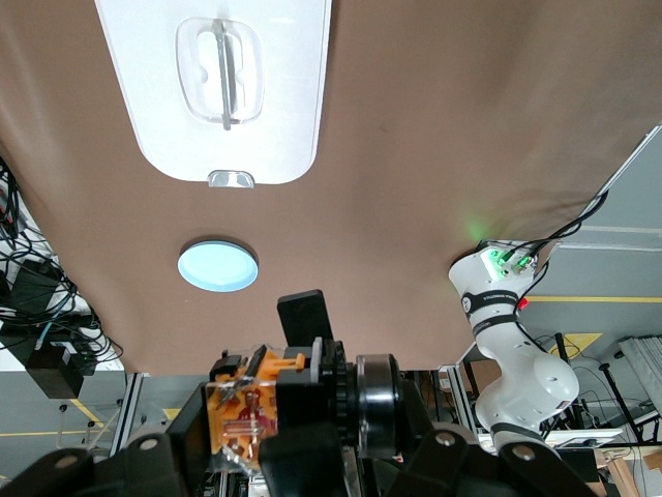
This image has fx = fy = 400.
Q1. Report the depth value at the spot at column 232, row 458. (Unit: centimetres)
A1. 13.4 cm.

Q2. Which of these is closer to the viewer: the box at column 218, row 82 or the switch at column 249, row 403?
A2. The switch.

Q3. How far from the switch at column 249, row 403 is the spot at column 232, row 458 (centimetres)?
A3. 2.1 cm.

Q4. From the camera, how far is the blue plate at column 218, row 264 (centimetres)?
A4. 95.9 cm.

